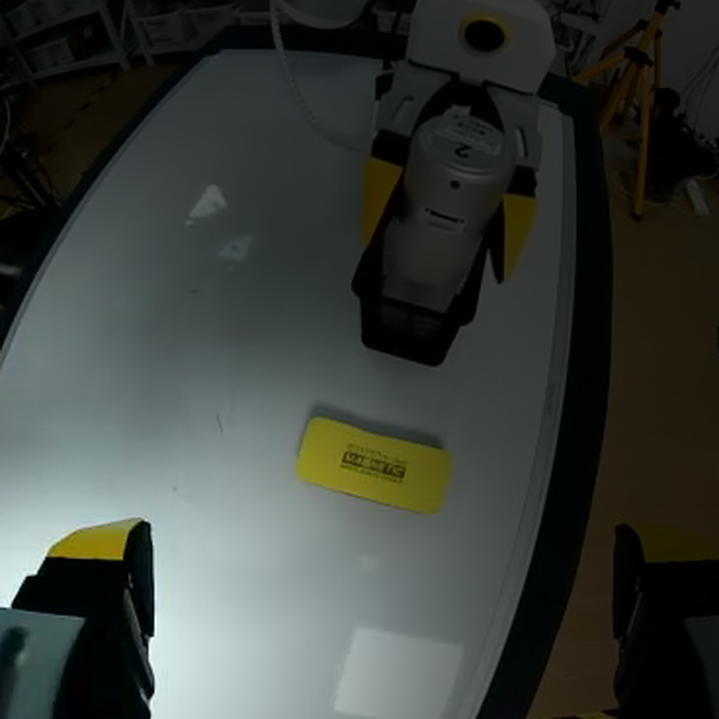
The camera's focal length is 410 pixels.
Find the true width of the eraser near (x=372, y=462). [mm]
47

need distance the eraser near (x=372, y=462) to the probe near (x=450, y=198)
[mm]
190

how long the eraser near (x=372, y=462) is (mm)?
110

